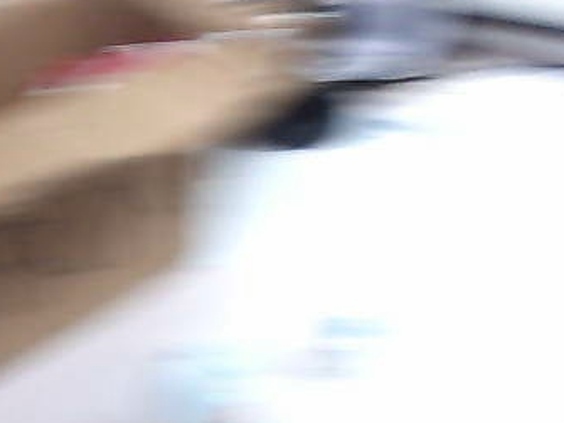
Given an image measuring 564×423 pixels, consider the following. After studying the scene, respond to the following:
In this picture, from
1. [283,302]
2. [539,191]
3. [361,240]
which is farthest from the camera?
[539,191]

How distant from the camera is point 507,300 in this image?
415 mm

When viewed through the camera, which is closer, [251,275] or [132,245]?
[132,245]

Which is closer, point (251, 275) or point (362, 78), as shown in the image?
point (251, 275)

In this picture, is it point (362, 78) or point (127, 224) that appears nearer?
point (127, 224)

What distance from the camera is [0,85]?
0.408 metres

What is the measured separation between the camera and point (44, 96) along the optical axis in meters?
0.427

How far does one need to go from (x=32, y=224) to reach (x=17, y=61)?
0.372 ft

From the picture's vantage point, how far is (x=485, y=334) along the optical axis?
1.276 ft

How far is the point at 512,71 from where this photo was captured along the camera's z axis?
0.764m

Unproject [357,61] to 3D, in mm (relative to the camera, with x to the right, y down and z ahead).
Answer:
(60, -120, 627)

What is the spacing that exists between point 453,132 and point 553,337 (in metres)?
0.274

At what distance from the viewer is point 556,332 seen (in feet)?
1.279

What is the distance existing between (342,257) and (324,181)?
109 mm

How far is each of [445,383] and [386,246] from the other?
5.01 inches

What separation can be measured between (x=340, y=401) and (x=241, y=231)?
17.2cm

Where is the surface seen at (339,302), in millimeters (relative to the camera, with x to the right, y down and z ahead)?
(31, 49, 416)

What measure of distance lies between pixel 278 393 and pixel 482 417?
8.9 centimetres

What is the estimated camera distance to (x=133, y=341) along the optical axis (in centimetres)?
38.7

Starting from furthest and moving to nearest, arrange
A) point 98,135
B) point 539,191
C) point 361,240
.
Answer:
point 539,191, point 361,240, point 98,135

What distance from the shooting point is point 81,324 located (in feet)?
1.260

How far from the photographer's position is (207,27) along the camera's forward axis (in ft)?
1.338

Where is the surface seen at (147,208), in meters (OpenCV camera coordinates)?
(-0.071, -0.002, 0.399)
